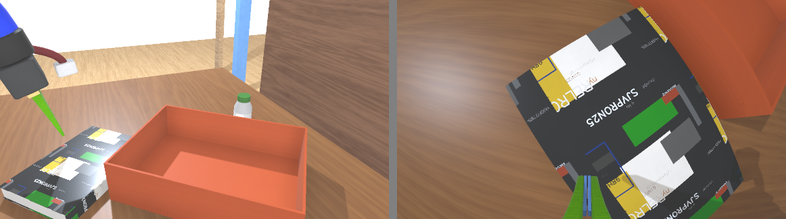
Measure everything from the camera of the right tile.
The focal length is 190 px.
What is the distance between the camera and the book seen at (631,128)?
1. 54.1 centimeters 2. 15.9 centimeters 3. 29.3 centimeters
2.
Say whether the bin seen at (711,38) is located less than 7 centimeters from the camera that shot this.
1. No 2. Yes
1.
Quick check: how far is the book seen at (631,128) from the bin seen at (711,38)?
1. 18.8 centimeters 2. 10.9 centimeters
2.
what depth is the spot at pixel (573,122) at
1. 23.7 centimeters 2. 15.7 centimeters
2.
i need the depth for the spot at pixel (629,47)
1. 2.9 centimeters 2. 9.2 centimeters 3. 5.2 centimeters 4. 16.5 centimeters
4.
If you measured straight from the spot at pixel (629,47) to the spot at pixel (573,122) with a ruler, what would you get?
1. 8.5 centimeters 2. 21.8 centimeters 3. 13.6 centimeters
1.
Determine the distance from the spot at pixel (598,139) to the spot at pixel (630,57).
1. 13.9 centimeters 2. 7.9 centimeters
2.
